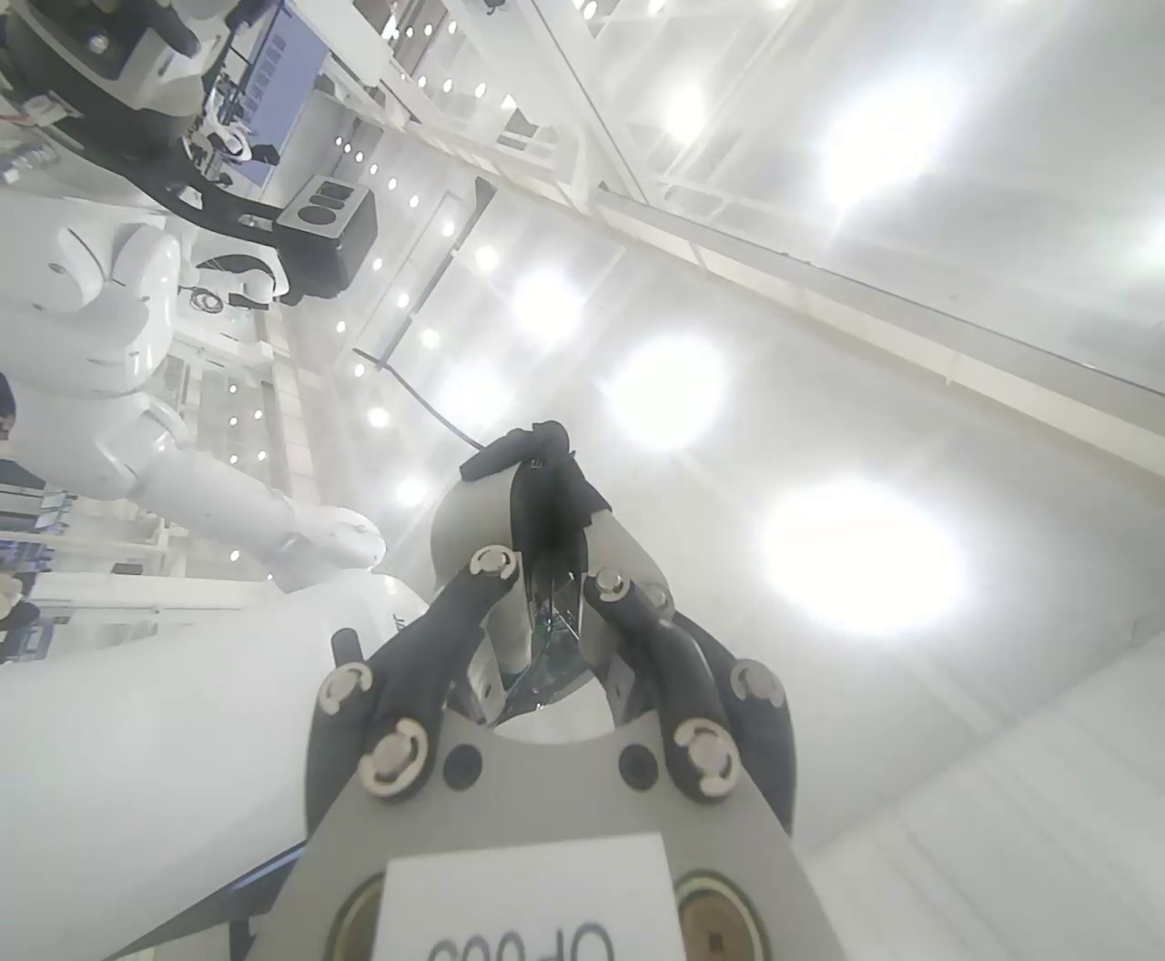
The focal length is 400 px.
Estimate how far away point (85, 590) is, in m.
3.659
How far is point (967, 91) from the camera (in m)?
2.838
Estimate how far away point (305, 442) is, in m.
5.985
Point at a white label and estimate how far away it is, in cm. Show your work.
Pixel: (601, 899)
Edge pixels: (383, 897), (673, 897)
Size in pixels = 673 - 383 = 290 px
Actual size ≈ 3.4 cm
Distance = focal length × actual size / size in pixels = 400 × 3.4 / 290 = 4.7 cm
